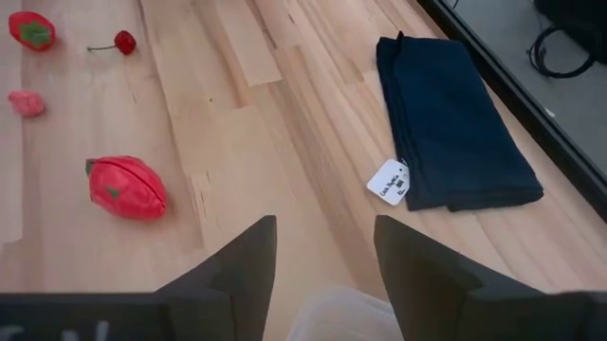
### Report the vector from the camera to the white tag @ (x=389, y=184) as three numbers in cm, with axes x right, y down, z forward.
(8.9, 1.2, 30.9)

### Along the camera's axes (x right, y down, z forward), how many cm is the red pepper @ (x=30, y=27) from the gripper's fingertips in x, in y, and in z? Make each value positive if it lies on that axis's positive side of the fingertips.
(-30.6, -17.7, 22.5)

